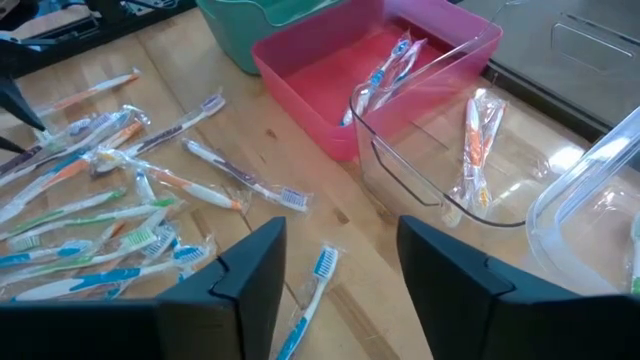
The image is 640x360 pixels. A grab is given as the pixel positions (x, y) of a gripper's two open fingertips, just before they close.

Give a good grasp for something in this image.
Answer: [[282, 217], [300, 186]]

